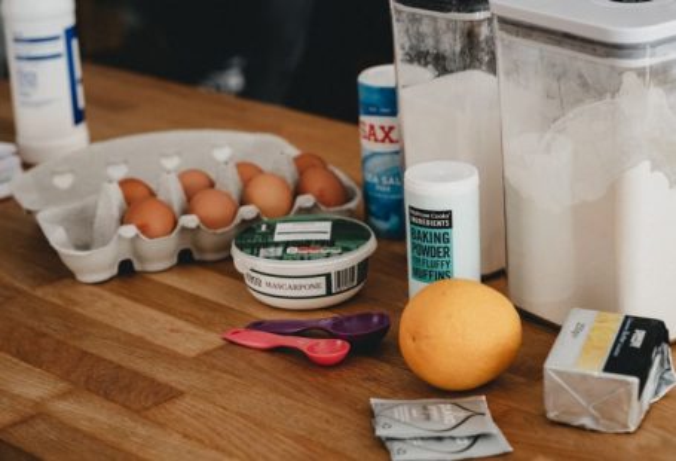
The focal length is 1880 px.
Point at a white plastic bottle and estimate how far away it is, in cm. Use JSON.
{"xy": [442, 222], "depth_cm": 140.2}
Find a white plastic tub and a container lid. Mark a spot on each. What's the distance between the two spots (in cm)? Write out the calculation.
White plastic tub: pixel (303, 260), depth ≈ 146.6 cm
Container lid: pixel (303, 241), depth ≈ 149.6 cm
Difference across the image ≈ 1.5 cm
Depth difference = 149.6 - 146.6 = 3.0 cm
Distance = √(difference across the image² + depth difference²) = √(1.5² + 3.0²) = 3.4 cm
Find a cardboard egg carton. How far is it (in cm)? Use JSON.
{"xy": [158, 162], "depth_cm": 176.1}
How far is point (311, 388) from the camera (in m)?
1.36
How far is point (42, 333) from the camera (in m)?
1.48
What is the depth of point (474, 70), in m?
1.49
